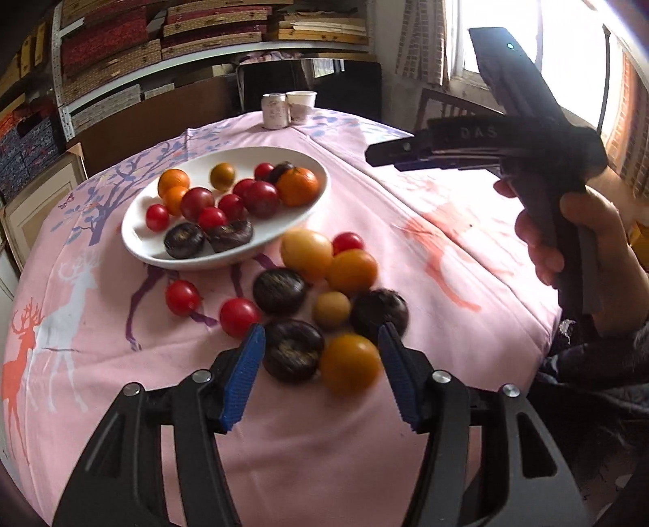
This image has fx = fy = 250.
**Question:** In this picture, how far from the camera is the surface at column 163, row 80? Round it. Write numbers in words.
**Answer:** Eighty-four centimetres.

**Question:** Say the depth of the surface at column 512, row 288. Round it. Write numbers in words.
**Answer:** Nineteen centimetres.

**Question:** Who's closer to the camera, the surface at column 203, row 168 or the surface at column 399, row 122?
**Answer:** The surface at column 203, row 168.

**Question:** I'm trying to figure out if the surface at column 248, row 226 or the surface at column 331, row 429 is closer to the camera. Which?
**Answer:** The surface at column 331, row 429.

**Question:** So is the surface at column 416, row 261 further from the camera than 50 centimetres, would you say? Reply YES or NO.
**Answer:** NO.

